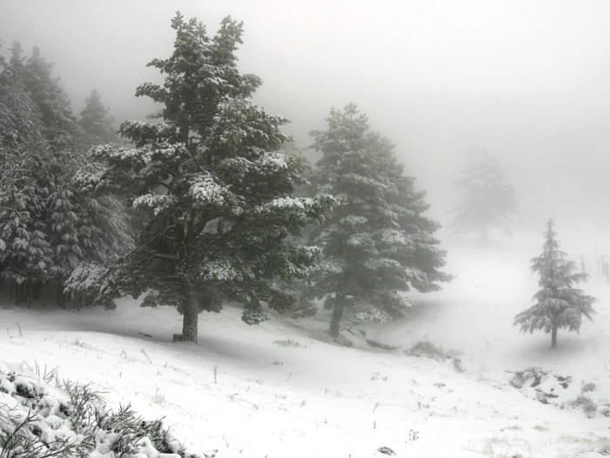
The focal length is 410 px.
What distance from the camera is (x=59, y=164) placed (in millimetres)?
19565

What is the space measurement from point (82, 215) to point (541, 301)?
2164 cm

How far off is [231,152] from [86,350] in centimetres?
710

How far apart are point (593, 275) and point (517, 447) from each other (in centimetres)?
4407

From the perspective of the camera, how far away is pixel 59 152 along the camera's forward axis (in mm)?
20014

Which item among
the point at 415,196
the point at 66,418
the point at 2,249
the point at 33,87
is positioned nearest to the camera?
the point at 66,418

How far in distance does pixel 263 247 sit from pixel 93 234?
10.8m

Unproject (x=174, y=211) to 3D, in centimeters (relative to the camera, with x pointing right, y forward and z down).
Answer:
(-423, 1314, -56)

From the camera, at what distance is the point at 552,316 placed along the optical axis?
698 inches

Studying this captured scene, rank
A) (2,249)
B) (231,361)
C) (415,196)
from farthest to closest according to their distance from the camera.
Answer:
(415,196)
(2,249)
(231,361)

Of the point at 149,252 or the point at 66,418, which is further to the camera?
the point at 149,252

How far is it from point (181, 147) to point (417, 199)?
1907 cm

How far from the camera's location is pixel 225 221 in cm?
1521

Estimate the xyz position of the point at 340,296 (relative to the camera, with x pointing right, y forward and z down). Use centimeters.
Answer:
(196, 2256, 371)

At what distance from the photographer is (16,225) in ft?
56.7

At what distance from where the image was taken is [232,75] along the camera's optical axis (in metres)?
14.6

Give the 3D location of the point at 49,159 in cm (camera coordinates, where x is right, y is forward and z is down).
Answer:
(-1232, 1943, -336)

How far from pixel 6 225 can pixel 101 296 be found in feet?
22.9

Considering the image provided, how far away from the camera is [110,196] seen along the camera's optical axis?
70.1 ft

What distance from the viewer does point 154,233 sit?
1385cm

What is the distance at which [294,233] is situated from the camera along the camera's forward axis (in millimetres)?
14114

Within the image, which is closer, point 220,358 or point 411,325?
point 220,358
